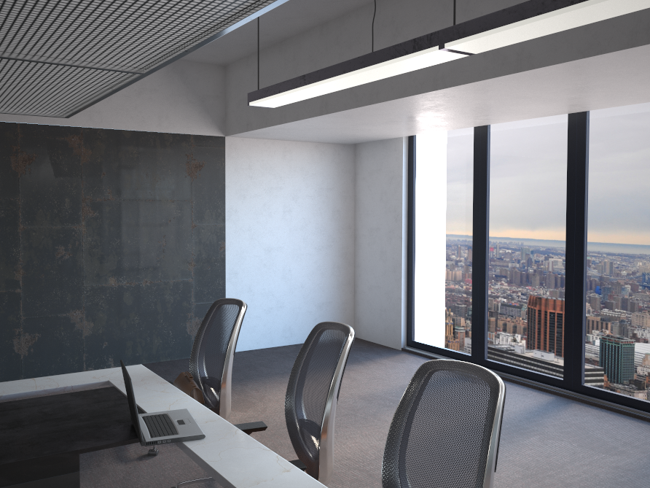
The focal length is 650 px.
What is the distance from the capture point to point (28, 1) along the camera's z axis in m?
1.87

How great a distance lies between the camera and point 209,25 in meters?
2.11

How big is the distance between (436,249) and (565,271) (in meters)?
1.73

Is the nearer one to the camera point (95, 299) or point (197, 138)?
point (95, 299)

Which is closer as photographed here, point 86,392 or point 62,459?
point 62,459

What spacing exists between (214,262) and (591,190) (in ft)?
13.4

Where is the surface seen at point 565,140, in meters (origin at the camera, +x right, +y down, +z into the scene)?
(2.21, -0.95, 5.94)

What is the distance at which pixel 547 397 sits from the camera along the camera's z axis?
19.4 ft

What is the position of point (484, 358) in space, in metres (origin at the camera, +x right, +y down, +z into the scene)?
(1.68, 1.20, 6.84)

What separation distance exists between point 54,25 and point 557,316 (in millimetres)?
5207

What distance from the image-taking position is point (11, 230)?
248 inches

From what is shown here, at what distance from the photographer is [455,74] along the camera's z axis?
4386mm

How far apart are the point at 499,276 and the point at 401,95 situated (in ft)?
8.52

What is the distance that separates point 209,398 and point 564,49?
2862 mm

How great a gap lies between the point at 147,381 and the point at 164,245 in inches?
147

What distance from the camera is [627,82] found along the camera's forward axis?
4.26m

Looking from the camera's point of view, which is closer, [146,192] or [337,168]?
[146,192]

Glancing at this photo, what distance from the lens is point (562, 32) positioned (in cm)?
367

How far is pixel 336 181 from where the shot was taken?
27.5 ft

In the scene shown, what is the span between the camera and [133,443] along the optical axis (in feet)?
8.72

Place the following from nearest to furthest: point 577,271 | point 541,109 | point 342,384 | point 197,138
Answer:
1. point 541,109
2. point 577,271
3. point 342,384
4. point 197,138

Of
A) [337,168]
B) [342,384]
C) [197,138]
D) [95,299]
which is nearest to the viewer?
[342,384]

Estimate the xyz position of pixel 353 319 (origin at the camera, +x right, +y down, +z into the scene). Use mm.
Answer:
(383, 999, 8637)
